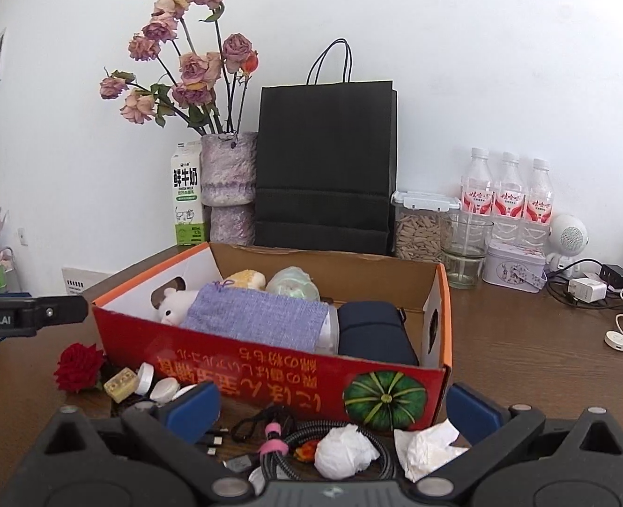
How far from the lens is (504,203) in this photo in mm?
573

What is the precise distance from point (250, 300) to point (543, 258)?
18.78 inches

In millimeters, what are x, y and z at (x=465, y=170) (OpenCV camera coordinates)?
(299, -173, 630)

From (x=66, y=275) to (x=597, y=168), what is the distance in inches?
67.97

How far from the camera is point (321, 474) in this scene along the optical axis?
198 millimetres

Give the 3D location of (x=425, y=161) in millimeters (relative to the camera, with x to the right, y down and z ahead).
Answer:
(223, -189, 654)

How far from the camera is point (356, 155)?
585mm

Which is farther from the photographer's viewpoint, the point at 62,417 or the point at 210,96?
the point at 210,96

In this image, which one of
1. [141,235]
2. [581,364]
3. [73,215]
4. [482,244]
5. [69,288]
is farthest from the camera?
[69,288]

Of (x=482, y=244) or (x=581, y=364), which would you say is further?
(x=482, y=244)

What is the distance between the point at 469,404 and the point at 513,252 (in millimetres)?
501

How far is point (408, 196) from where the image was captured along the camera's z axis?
23.19 inches

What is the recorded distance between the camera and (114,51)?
0.828 meters

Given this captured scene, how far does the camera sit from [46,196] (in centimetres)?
110.7

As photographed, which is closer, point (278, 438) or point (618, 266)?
point (278, 438)

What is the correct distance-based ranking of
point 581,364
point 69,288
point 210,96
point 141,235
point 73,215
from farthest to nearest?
point 69,288
point 73,215
point 141,235
point 210,96
point 581,364

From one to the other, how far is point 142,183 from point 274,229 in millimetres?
505

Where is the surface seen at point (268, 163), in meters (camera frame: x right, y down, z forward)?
(-0.082, -0.172, 0.645)

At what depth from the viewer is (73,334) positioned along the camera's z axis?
384mm

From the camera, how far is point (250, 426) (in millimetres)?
249

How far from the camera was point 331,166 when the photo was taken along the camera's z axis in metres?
0.607

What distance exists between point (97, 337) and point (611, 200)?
3.077ft

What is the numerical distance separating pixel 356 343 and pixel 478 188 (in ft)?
1.413
